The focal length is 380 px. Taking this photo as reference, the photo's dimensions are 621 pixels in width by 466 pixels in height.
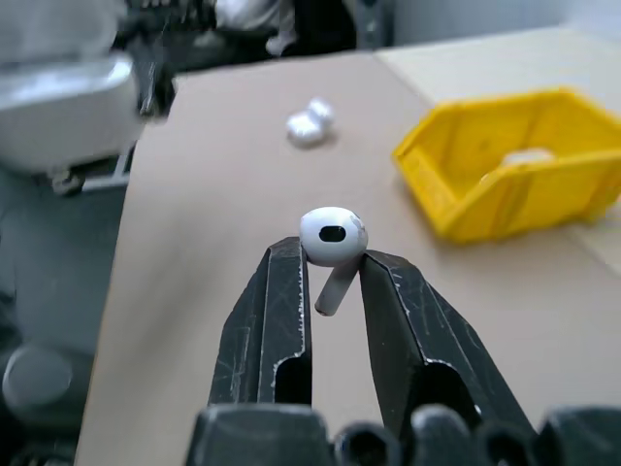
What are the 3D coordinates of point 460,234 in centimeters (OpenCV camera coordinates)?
(11.8, 0.2, 29.4)

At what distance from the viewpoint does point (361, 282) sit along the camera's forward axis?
3.76 inches

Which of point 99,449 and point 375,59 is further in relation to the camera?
point 375,59

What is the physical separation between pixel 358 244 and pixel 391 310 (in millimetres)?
26

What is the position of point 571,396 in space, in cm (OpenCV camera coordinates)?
(15.3, 9.5, 21.9)

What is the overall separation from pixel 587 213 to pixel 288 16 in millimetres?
934

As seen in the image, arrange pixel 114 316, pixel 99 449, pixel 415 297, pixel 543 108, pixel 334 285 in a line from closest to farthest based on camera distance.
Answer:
pixel 415 297 < pixel 334 285 < pixel 99 449 < pixel 114 316 < pixel 543 108

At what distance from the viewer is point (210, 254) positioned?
0.319 metres

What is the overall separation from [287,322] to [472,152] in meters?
0.356

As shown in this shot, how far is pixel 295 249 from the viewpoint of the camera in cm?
8.7

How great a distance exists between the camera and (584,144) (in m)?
0.335

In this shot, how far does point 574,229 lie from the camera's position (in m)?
0.315

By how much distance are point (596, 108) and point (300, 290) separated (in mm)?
376

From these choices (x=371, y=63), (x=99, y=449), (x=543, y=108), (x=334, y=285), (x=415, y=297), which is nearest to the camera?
(x=415, y=297)

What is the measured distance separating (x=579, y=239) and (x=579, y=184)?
49 mm

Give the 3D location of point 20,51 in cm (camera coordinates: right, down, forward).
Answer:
(-8.6, -5.4, 11.4)

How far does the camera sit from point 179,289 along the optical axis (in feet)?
0.959

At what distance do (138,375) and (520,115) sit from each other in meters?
0.384

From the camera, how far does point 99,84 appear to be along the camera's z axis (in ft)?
0.399

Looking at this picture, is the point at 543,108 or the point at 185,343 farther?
the point at 543,108

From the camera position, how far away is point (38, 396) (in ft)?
1.254

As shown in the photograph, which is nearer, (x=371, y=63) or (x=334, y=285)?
(x=334, y=285)

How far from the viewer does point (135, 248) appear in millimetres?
328
